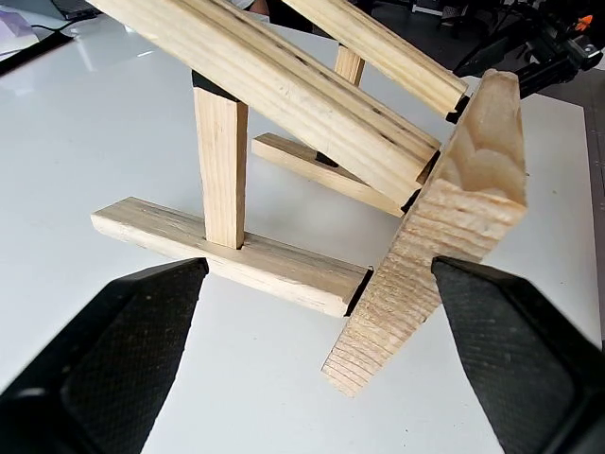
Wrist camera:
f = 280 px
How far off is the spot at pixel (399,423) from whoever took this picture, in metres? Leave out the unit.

0.187

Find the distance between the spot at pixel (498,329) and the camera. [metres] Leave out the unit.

0.066

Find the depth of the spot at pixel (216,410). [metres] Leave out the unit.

0.186

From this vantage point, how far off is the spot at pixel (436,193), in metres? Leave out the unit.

0.087

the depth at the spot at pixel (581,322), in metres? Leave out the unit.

0.246

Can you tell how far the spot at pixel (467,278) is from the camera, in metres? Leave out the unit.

0.078

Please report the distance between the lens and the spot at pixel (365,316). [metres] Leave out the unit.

0.135

